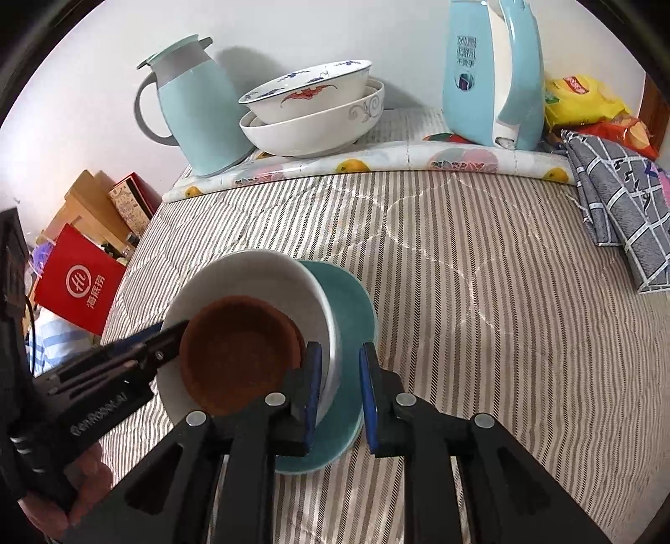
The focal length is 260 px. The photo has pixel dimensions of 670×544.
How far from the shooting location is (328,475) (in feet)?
0.47

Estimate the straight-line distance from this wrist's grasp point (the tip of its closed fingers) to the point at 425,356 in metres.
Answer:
0.07

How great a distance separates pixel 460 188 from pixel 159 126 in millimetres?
616

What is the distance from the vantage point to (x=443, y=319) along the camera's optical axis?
0.18m

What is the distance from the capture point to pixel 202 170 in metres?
0.35

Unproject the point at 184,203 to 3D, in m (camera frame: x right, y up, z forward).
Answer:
(-0.253, 0.132, 0.345)

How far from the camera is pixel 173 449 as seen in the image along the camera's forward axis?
0.167 feet

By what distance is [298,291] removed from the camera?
5.60 inches

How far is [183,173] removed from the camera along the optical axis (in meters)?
0.41

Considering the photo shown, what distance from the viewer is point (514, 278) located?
179 millimetres

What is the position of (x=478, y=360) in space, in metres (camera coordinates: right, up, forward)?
(0.098, -0.054, 0.159)

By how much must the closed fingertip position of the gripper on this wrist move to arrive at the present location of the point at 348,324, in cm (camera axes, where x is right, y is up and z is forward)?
(0.4, 1.3, 2.3)

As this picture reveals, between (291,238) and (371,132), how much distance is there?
0.672 feet

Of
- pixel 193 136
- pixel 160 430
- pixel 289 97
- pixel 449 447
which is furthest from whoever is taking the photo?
pixel 193 136

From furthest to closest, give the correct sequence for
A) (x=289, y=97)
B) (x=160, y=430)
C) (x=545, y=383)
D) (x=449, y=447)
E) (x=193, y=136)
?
(x=193, y=136), (x=289, y=97), (x=160, y=430), (x=545, y=383), (x=449, y=447)

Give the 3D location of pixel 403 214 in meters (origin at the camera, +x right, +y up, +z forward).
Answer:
(0.059, 0.067, 0.233)

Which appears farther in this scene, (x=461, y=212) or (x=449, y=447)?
(x=461, y=212)

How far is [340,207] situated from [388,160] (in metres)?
0.08

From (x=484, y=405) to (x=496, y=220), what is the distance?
0.17m

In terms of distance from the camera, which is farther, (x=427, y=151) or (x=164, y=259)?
(x=164, y=259)

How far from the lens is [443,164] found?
0.778ft

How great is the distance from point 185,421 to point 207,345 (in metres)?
0.08

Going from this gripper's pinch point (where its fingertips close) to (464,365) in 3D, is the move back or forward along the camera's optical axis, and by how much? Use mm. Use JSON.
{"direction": "forward", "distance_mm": 30}

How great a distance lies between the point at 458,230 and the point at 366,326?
13.2 cm

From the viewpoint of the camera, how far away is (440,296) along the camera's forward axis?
18.8 centimetres

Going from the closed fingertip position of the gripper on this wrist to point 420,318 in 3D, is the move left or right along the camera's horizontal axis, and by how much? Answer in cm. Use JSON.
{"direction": "right", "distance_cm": 5.8}

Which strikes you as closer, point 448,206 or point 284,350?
point 284,350
